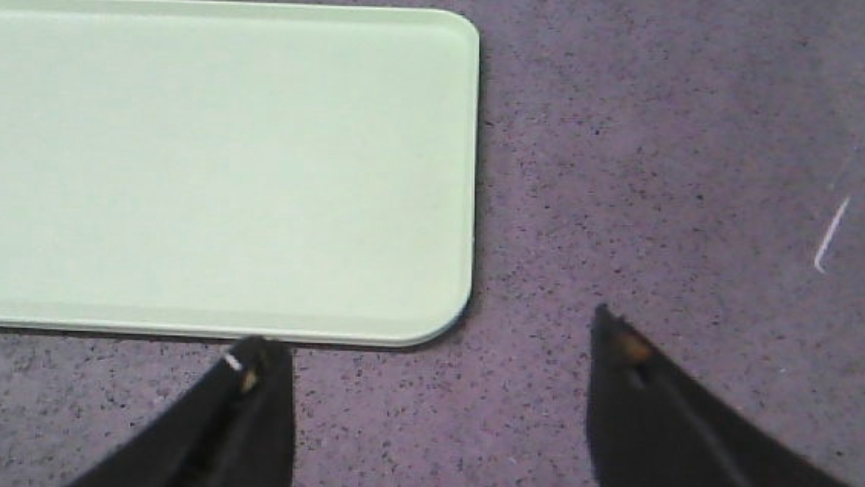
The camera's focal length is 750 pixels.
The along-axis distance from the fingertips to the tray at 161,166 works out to 293 mm.
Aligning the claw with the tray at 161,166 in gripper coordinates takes 148 mm left and 69 mm down.
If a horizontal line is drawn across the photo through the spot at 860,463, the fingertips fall above it.
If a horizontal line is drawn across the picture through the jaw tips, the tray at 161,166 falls above it.
